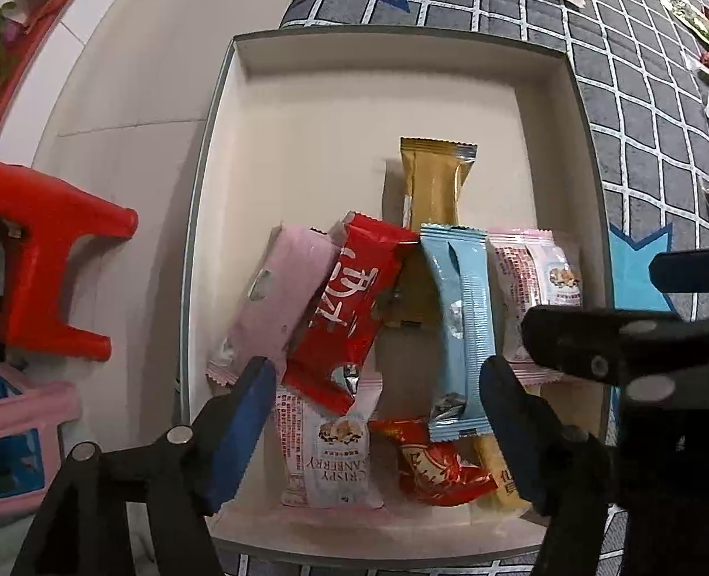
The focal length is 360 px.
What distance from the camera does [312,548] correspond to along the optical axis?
155 millimetres

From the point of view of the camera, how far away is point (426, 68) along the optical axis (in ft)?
0.644

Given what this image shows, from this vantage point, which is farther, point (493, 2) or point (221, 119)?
point (493, 2)

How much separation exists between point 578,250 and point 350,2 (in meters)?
0.237

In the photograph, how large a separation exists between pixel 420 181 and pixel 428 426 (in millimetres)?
119

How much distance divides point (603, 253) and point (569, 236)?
0.027m

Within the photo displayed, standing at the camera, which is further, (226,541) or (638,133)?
(638,133)

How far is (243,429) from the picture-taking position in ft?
0.297

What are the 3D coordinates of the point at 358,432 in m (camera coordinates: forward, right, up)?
(0.160, 0.001, -0.068)

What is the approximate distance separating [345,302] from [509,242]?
89 millimetres

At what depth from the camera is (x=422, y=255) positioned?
165mm

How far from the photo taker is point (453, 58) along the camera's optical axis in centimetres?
18.6

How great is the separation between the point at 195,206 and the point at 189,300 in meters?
0.046

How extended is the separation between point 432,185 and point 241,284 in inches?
4.49

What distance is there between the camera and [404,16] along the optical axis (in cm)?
20.6

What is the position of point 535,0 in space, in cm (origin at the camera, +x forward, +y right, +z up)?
(20.2, 14.9, 24.1)

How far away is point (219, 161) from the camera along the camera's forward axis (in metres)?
0.184

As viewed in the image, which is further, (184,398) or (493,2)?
(493,2)

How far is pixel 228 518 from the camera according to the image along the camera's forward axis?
0.170 m

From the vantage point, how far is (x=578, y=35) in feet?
0.645

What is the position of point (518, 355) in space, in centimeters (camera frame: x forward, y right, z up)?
(15.7, 7.7, -3.3)
